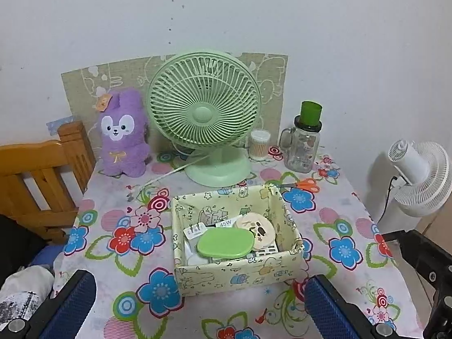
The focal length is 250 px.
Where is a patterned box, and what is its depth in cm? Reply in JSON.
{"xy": [208, 207], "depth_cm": 46.1}
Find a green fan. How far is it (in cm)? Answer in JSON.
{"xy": [201, 96], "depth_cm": 40.6}
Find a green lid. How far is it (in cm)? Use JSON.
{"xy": [310, 111], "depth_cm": 52.0}
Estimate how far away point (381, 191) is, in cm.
92.7
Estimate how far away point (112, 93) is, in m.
0.583
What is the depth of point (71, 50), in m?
0.492
